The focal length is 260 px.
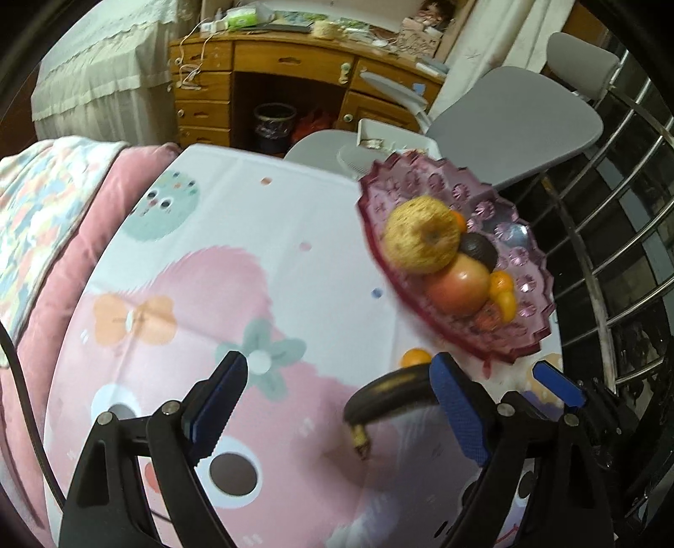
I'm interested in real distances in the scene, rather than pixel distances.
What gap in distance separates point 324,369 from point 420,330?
0.109 meters

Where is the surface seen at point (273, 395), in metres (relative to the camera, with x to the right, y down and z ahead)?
(-0.052, 0.092, 0.201)

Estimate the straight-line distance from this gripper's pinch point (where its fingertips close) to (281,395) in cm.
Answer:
10.3

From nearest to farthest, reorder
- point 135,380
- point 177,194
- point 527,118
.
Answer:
point 135,380 → point 177,194 → point 527,118

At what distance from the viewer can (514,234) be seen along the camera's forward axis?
30.5 cm

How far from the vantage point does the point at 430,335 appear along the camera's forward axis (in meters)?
0.260

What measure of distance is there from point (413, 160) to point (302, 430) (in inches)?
12.86

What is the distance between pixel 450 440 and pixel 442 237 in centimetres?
19.8

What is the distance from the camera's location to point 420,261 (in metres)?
0.206

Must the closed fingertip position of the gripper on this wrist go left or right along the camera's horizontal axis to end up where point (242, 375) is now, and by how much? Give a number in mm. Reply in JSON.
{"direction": "left", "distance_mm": 40}

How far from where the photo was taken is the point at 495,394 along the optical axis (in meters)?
0.243

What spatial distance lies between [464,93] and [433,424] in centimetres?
86.2

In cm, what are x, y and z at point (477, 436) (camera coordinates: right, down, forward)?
(4.4, 4.7, 6.2)

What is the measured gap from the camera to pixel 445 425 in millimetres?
217

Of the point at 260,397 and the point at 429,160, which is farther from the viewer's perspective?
the point at 429,160

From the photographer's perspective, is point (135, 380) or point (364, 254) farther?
point (364, 254)

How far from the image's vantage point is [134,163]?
1.394 feet

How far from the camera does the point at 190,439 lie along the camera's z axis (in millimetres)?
60

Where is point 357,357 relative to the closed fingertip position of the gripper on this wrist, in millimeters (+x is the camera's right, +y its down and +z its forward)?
(21, 31, 102)

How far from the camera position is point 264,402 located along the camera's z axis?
19.7 cm

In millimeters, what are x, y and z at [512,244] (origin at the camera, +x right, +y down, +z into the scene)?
(253, -60, 307)

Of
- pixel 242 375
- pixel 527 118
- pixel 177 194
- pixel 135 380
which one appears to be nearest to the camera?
pixel 242 375

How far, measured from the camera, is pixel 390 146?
0.722 m

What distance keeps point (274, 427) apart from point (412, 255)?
0.183 m

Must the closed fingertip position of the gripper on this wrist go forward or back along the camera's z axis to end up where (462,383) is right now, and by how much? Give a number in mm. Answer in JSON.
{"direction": "back", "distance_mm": 48}

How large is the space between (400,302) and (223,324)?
0.178 m
